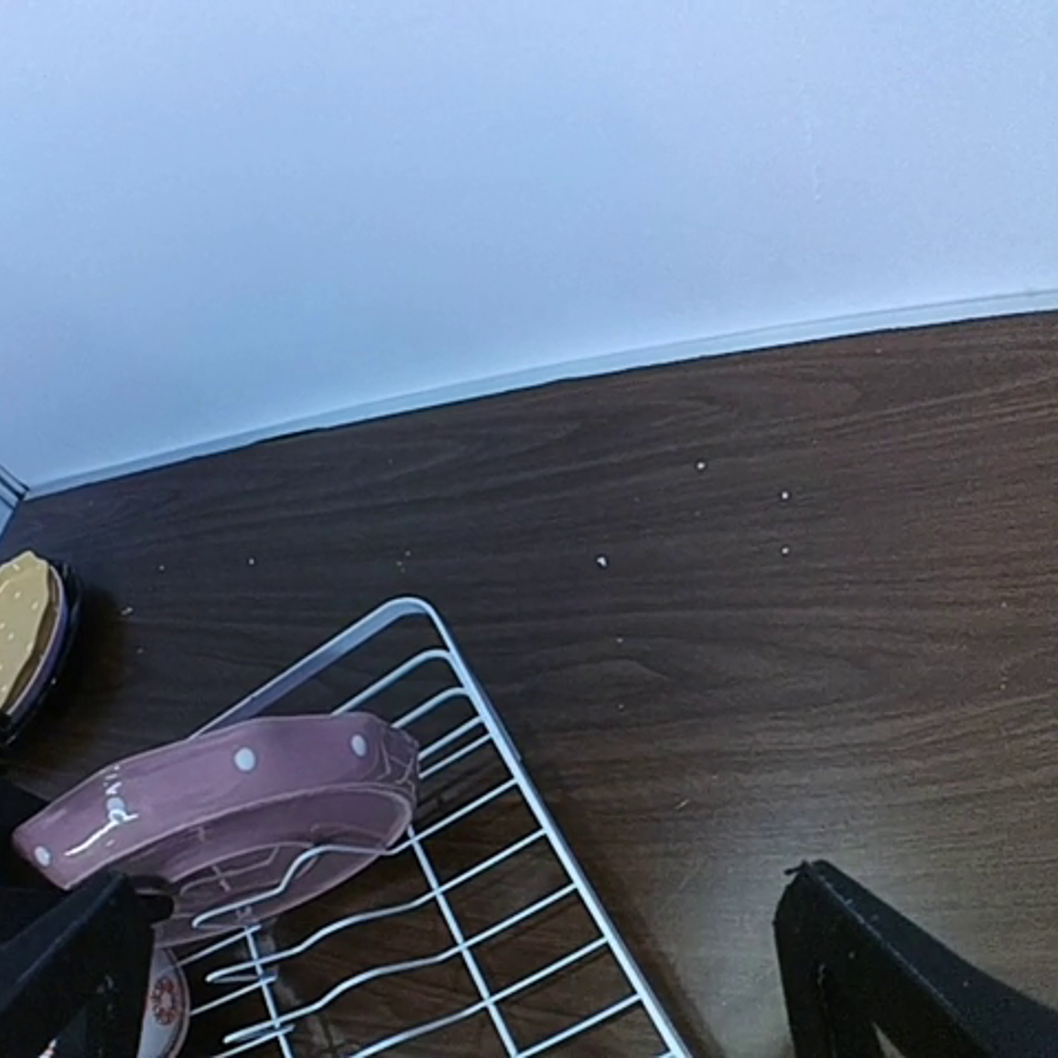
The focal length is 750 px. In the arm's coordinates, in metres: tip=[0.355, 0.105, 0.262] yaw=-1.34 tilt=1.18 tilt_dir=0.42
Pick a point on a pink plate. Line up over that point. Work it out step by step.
Pink plate: at (206, 816)
Spot straight below the gripper: (713, 1004)
Gap right in the image ≈ -0.127 m
Gap up in the image ≈ 0.058 m
Image right, in the arm's axes = (cos(yaw), sin(yaw)) = (cos(-1.34), sin(-1.34)) = (0.229, -0.973)
Image up, in the arm's axes = (-sin(yaw), cos(yaw)) = (0.973, 0.229)
Move = gap right × image right + gap up × image up = -0.127 × (0.229, -0.973) + 0.058 × (0.973, 0.229) = (0.027, 0.137) m
Goal = tip + move = (0.355, 0.105) + (0.027, 0.137) = (0.382, 0.242) m
Distance to move = √(0.027² + 0.137²) = 0.140 m
Lined up to begin with (within 0.02 m)? 0.140 ≥ 0.02, so no
